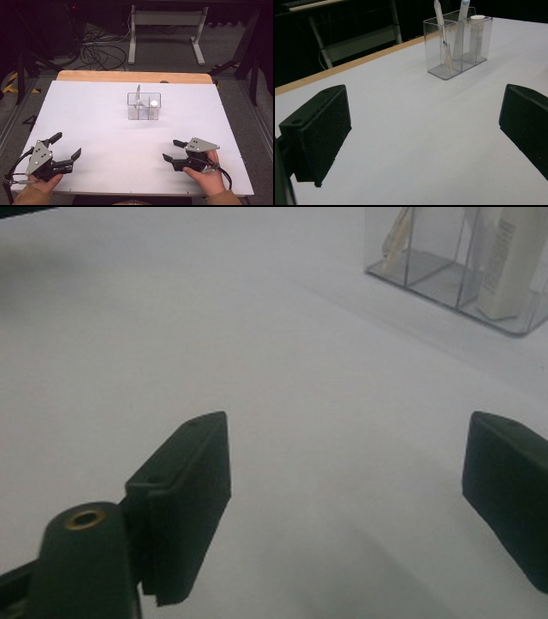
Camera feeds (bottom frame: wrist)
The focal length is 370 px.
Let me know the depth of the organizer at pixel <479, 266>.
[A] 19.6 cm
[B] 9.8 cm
A
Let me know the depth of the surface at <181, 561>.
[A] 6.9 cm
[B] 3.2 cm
A
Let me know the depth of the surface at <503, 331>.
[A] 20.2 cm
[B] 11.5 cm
A
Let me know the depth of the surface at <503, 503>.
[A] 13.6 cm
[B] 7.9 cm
B
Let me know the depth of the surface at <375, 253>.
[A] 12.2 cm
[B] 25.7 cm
B
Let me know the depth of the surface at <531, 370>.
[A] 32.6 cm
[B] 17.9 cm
B
